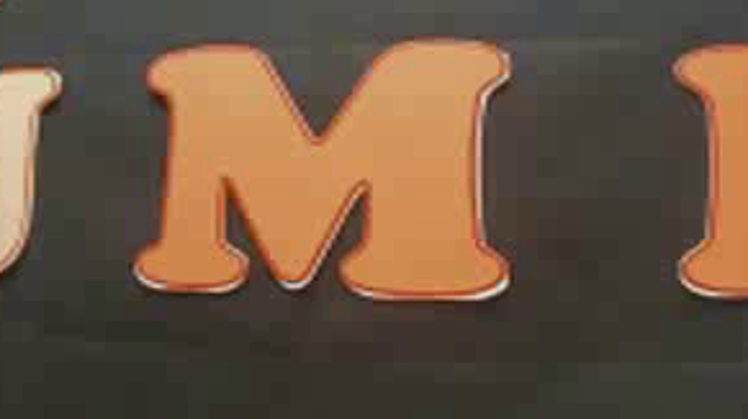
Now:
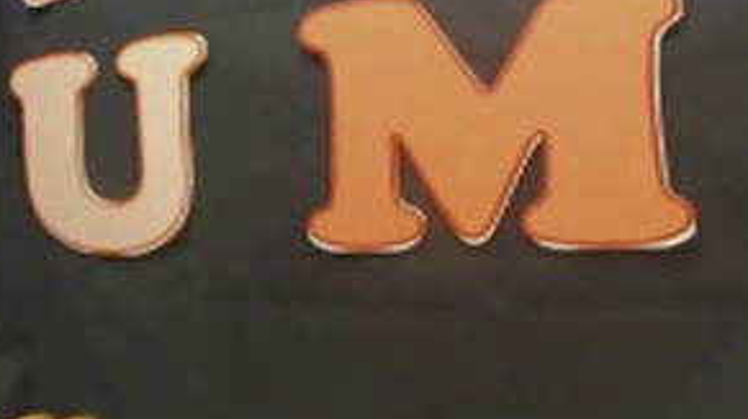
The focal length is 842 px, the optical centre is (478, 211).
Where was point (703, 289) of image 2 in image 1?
[512, 340]
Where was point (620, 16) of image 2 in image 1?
[450, 75]
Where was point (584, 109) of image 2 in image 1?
[408, 163]
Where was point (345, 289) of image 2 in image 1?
[166, 326]
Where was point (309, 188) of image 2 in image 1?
[140, 227]
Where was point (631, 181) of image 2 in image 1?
[447, 234]
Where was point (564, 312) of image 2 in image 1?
[375, 357]
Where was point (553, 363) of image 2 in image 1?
[364, 408]
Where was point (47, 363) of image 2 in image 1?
out of view
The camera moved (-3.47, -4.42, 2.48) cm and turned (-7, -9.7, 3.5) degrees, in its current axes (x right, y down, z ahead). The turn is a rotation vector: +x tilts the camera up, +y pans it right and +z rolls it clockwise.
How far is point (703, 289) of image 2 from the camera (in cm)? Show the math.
Match in image 1: (512, 340)
Lens distortion: too large to triangulate
Depth by eye ≈ 74.8 cm
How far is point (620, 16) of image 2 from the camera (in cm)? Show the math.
Match in image 1: (450, 75)
Lens distortion: too large to triangulate
Depth by eye ≈ 76.5 cm
